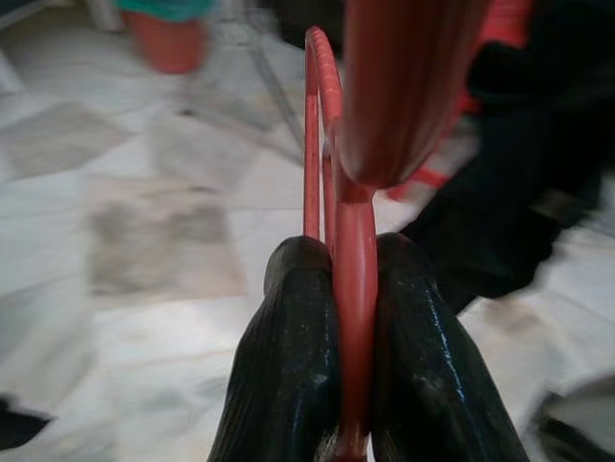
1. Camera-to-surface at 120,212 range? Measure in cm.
95.3 cm
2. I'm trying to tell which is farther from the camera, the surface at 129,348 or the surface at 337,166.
The surface at 129,348
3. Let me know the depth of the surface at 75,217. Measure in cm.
94.3 cm
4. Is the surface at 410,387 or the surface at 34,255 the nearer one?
The surface at 410,387
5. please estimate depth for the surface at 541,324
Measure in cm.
85.5 cm
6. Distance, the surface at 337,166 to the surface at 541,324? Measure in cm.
95.8 cm
